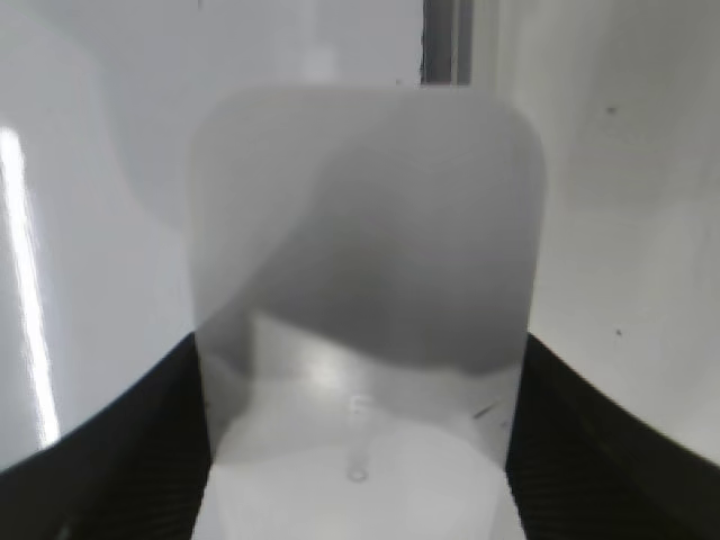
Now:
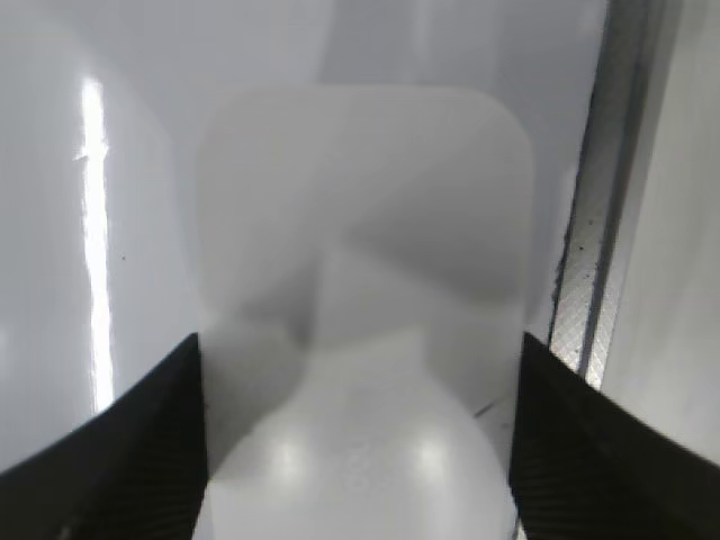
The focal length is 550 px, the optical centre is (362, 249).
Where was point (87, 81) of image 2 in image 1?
out of view
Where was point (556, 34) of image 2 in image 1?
out of view
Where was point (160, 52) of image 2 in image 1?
out of view
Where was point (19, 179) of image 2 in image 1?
out of view
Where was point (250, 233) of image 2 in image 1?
out of view
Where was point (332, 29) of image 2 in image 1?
out of view
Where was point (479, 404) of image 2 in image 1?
moved
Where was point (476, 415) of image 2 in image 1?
moved
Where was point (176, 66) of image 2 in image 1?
out of view
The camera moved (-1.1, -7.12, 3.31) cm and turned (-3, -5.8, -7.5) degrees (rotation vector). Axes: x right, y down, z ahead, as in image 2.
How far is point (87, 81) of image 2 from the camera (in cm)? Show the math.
In image 1: out of view, so can't triangulate
Depth by eye ≈ 17.3 cm
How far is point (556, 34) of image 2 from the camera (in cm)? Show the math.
In image 1: out of view, so can't triangulate
Depth by eye ≈ 14.9 cm
